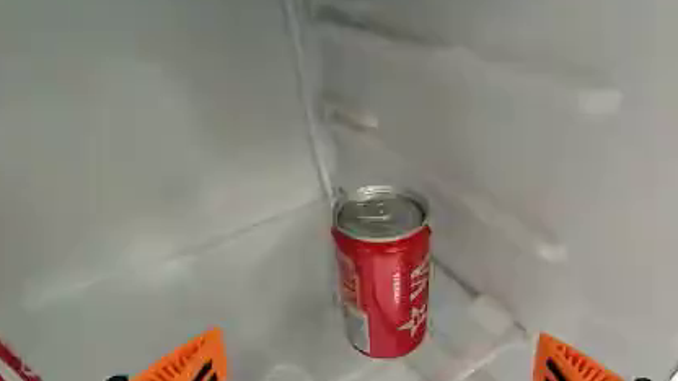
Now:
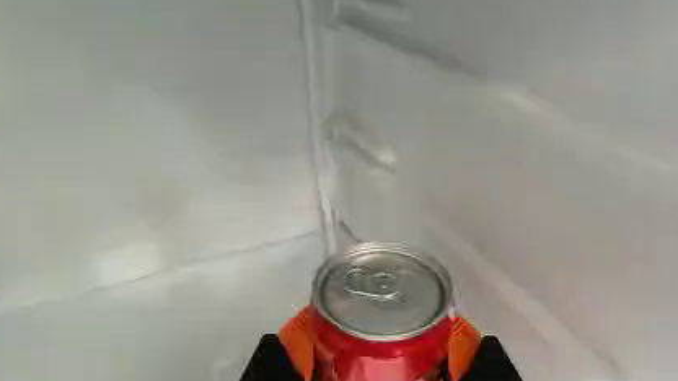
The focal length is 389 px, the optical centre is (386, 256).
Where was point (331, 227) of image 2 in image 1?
[331, 193]
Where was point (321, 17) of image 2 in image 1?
[303, 19]
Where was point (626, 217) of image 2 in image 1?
[538, 122]
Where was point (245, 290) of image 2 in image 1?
[264, 257]
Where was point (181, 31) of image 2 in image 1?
[193, 40]
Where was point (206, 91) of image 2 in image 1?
[216, 88]
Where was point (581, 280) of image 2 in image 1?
[519, 177]
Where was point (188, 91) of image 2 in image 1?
[202, 89]
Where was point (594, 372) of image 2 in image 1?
[538, 243]
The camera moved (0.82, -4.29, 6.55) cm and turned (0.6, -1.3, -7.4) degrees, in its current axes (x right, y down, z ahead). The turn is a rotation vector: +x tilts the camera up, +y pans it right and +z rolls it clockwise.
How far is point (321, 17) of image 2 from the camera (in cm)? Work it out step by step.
In image 1: (303, 19)
Lens distortion: small
Corrected for the turn = (303, 19) rotated by (-0.6, 1.3, 7.4) degrees = (343, 17)
Disparity in x = 343 − 321 = 22 px
Pixels from centre = 343 − 386 = -43 px
Depth = (focal length × move right − pixels from centre × move ahead) ÷ disparity = (389 × 0.82 − (-43) × 6.55) ÷ 22 = (318.98 − (-281.65)) ÷ 22 = 600.63 ÷ 22 = 27.3 cm
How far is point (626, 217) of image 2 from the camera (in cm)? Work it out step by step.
In image 1: (538, 122)
Lens distortion: small
Corrected for the turn = (538, 122) rotated by (-0.6, 1.3, 7.4) degrees = (564, 147)
Disparity in y = 147 − 217 = -70 px
Pixels from centre = 147 − 256 = -109 px
Depth = (focal length × move down − pixels from centre × move ahead) ÷ disparity = (389 × (-4.29) − (-109) × 6.55) ÷ (-70) = (-1668.81 − (-713.95)) ÷ (-70) = -954.86 ÷ (-70) = 13.6 cm
